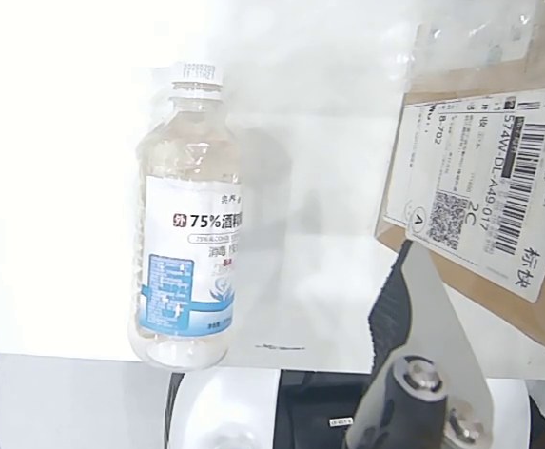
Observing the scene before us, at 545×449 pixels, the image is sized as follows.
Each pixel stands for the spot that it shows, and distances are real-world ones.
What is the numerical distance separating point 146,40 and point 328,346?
25.2cm

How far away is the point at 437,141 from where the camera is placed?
0.272 metres

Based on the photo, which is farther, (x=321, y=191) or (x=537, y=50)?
(x=321, y=191)

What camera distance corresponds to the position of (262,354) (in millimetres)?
348

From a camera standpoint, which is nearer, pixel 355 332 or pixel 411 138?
pixel 411 138

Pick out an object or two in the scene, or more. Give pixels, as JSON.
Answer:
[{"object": "clear labelled bottle", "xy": [189, 231]}]

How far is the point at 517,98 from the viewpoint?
0.706 ft

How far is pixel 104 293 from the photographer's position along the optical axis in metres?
0.310

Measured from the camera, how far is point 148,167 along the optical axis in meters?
0.246

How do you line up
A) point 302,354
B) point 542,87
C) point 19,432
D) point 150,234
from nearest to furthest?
1. point 542,87
2. point 150,234
3. point 302,354
4. point 19,432

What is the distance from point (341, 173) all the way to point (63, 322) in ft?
0.732

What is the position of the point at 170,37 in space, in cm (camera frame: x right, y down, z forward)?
(-6.3, -11.8, 27.9)

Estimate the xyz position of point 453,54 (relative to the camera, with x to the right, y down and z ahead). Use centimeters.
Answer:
(9.7, -9.3, 27.2)

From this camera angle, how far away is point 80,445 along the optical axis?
3.188 feet

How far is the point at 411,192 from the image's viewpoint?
292 mm

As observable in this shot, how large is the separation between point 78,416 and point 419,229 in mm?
958

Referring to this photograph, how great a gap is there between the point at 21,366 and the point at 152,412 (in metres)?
0.314

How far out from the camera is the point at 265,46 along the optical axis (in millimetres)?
294
